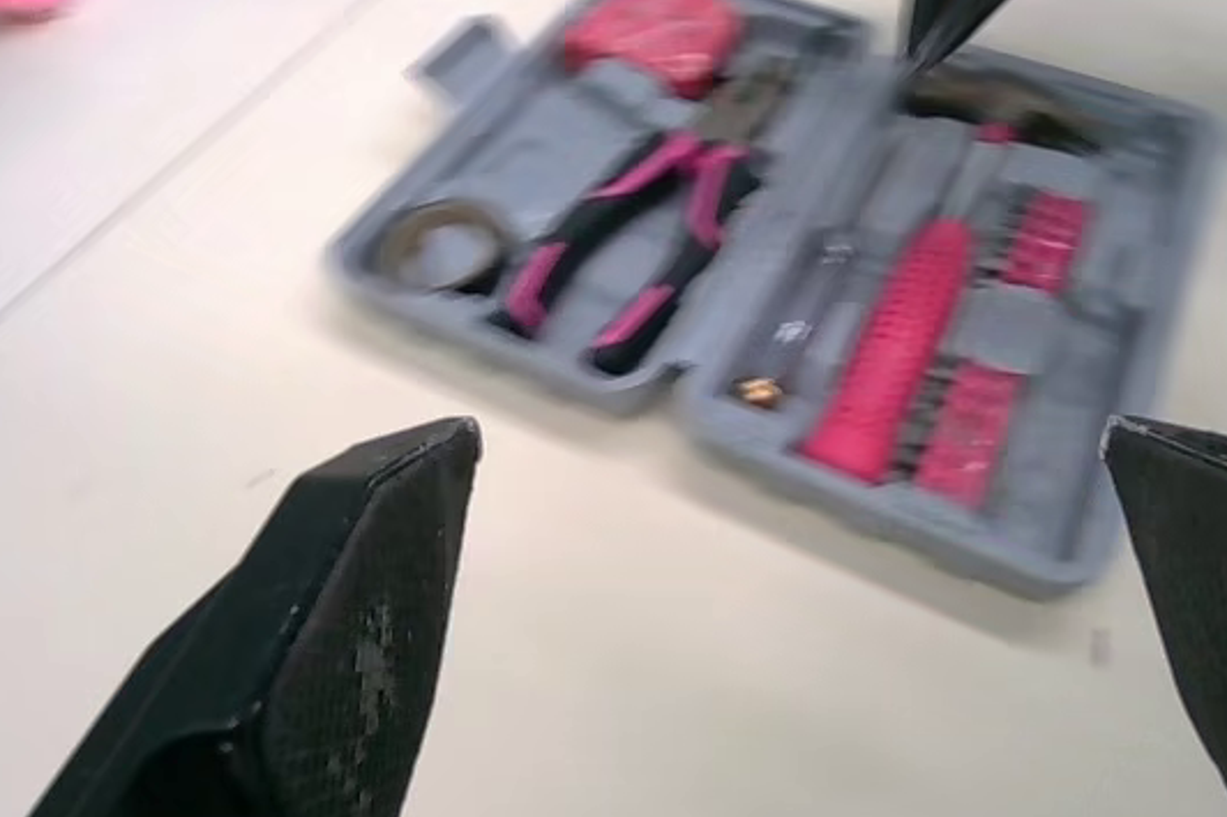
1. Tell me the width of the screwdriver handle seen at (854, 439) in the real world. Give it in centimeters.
2.0 cm
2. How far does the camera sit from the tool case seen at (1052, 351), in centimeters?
27.7 cm
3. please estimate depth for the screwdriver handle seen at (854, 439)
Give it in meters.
0.242 m
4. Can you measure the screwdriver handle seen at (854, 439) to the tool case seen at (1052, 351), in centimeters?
7.8 cm
